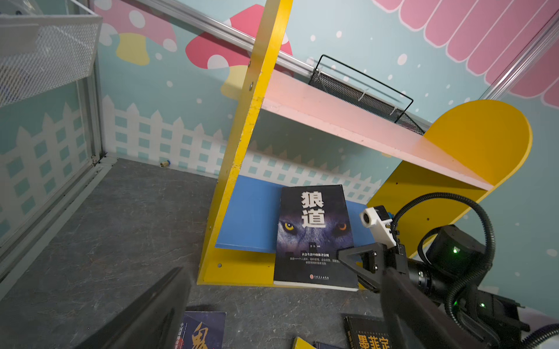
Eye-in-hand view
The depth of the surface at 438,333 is 6 centimetres.
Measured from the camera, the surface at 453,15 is 57 centimetres away.
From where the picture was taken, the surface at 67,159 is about 51 centimetres away.
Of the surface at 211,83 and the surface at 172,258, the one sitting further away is the surface at 211,83.
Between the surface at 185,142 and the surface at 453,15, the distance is 90 centimetres.
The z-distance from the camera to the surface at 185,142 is 64 centimetres.
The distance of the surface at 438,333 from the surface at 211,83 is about 63 centimetres.
